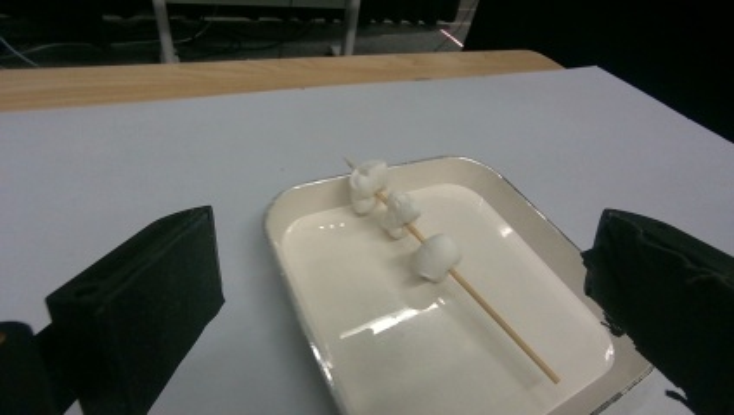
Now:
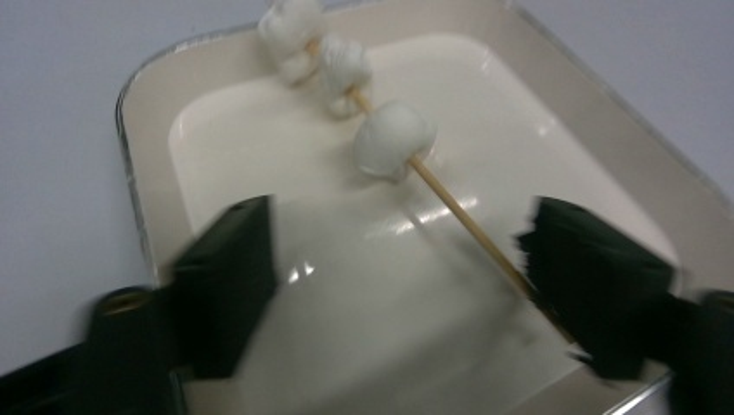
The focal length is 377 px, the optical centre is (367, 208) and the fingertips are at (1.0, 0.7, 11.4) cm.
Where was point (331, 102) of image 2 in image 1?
[394, 230]
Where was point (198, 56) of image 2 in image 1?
[304, 192]
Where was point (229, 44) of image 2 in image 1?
[323, 186]
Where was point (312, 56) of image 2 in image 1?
[378, 197]
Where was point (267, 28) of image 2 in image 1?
[356, 182]
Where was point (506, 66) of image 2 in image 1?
[491, 207]
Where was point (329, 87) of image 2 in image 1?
[396, 221]
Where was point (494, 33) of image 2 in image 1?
[483, 188]
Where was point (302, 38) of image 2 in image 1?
[375, 189]
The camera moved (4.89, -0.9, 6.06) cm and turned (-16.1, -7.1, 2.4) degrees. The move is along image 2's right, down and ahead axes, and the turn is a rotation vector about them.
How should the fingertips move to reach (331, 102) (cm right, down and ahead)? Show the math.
In image 1: (394, 230)
Lens distortion: small
Corrected for the turn = (394, 230) rotated by (16.1, 7.1, -2.4) degrees = (442, 120)
Shift in x = 442 - 331 = 111 px
Pixels from centre = 442 - 367 = 75 px
Depth = (focal length * move right - pixels from centre * move ahead) / shift = (377 * 4.89 - 75 * 6.06) / 111 = (1843.53 - 454.5) / 111 = 1389.03 / 111 = 12.5 cm
Right of the camera = (x - centre x) * depth / focal length = (331 - 367) * 12.5 / 377 = -1.2 cm
Down from the camera = (y - centre y) * depth / focal length = (102 - 208) * 12.5 / 377 = -3.5 cm
Offset = (right, down, depth) - fingertips = (-1.2, -3.5, 12.5) - (1.0, 0.7, 11.4) = (-2.2, -4.2, 1.1) cm
Between the fingers? no
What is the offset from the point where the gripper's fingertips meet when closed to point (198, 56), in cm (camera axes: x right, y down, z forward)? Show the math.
In image 1: (304, 192)
Lens distortion: small
Corrected for the turn = (304, 192) rotated by (16.1, 7.1, -2.4) degrees = (347, 84)
Shift in x = 347 - 198 = 149 px
Pixels from centre = 347 - 367 = -20 px
Depth = (focal length * move right - pixels from centre * move ahead) / shift = (377 * 4.89 - (-20) * 6.06) / 149 = (1843.53 - (-121.2)) / 149 = 1964.73 / 149 = 13.2 cm
Right of the camera = (x - centre x) * depth / focal length = (198 - 367) * 13.2 / 377 = -5.9 cm
Down from the camera = (y - centre y) * depth / focal length = (56 - 208) * 13.2 / 377 = -5.3 cm
Offset = (right, down, depth) - fingertips = (-5.9, -5.3, 13.2) - (1.0, 0.7, 11.4) = (-6.9, -6.0, 1.8) cm
Between the fingers? no
